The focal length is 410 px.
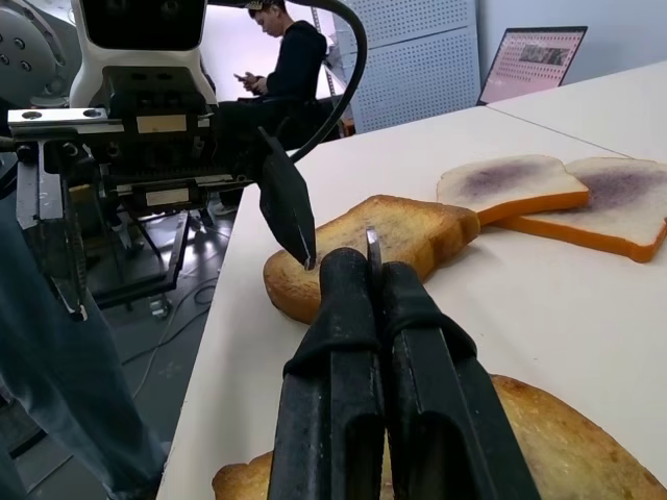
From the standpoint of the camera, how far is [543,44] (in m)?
0.946

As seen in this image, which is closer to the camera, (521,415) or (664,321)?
(521,415)

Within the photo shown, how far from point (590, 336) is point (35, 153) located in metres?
0.252

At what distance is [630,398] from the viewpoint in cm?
17.1

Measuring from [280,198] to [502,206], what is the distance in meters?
0.200

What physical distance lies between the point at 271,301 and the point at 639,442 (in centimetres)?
20.4

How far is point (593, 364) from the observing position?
18.9 centimetres

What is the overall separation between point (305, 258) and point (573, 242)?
20.8 centimetres

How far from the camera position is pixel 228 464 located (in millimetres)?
184

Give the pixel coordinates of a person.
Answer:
[293, 72]

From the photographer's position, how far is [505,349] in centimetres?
20.8

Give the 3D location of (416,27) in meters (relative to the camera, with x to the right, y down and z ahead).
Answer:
(0.293, -0.739, 1.355)

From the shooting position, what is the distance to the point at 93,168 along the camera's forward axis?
160 millimetres

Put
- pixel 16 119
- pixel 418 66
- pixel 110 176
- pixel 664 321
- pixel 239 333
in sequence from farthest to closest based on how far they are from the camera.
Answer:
pixel 418 66 → pixel 239 333 → pixel 664 321 → pixel 110 176 → pixel 16 119

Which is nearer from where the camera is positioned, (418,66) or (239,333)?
(239,333)

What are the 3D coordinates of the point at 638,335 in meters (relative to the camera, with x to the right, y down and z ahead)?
(0.151, 0.042, 0.198)

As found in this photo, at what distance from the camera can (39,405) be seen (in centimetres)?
75.3

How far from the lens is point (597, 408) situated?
0.557 feet
